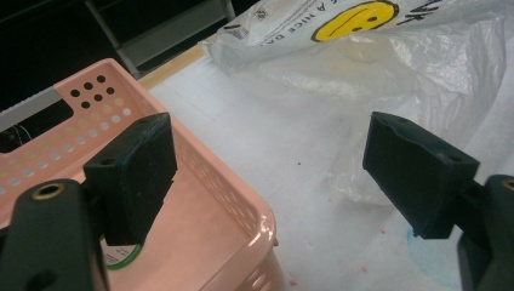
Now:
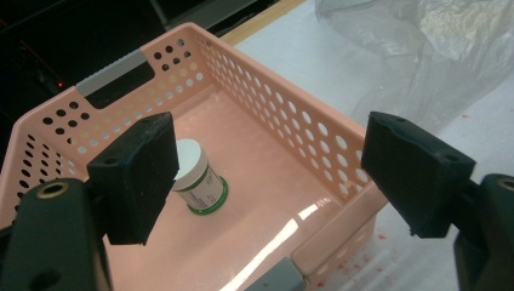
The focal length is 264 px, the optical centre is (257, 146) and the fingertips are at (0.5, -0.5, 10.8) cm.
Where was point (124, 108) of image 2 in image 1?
[38, 149]
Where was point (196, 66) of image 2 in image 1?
[122, 101]
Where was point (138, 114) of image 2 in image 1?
[57, 156]
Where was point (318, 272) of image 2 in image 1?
out of view
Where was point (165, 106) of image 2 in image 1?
[88, 145]
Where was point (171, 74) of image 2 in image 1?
[93, 111]
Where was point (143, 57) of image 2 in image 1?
[57, 95]
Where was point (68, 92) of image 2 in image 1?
out of view
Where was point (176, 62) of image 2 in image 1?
[98, 99]
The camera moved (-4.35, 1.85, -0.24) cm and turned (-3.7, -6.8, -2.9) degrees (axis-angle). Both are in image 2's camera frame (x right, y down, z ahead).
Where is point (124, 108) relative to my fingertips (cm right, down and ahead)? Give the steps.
In image 1: (38, 149)
Lens distortion: small
Corrected for the turn = (38, 149) rotated by (3.7, 6.8, 2.9) degrees = (86, 123)
Shift in x = 86 - 124 = -38 px
Pixels from centre = 86 - 257 = -171 px
Depth = (focal length × move right - pixels from centre × move ahead) / shift = (264 × (-4.35) - (-171) × (-0.24)) / (-38) = (-1148.4 - 41.04) / (-38) = -1189.44 / (-38) = 31.3 cm
Right of the camera = (x - centre x) × depth / focal length = (124 - 257) × 31.3 / 264 = -15.8 cm
Down from the camera = (y - centre y) × depth / focal length = (108 - 146) × 31.3 / 264 = -4.5 cm
Offset = (right, down, depth) - fingertips = (-15.8, -4.5, 31.3) - (0.5, -0.5, 10.8) = (-16.3, -4.0, 20.5) cm
Between the fingers? no
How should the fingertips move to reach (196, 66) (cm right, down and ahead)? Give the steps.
In image 1: (122, 101)
Lens distortion: small
Corrected for the turn = (122, 101) rotated by (3.7, 6.8, 2.9) degrees = (161, 80)
Shift in x = 161 - 196 = -35 px
Pixels from centre = 161 - 257 = -96 px
Depth = (focal length × move right - pixels from centre × move ahead) / shift = (264 × (-4.35) - (-96) × (-0.24)) / (-35) = (-1148.4 - 23.04) / (-35) = -1171.44 / (-35) = 33.5 cm
Right of the camera = (x - centre x) × depth / focal length = (196 - 257) × 33.5 / 264 = -7.7 cm
Down from the camera = (y - centre y) × depth / focal length = (66 - 146) × 33.5 / 264 = -10.2 cm
Offset = (right, down, depth) - fingertips = (-7.7, -10.2, 33.5) - (0.5, -0.5, 10.8) = (-8.2, -9.7, 22.7) cm
Between the fingers? no
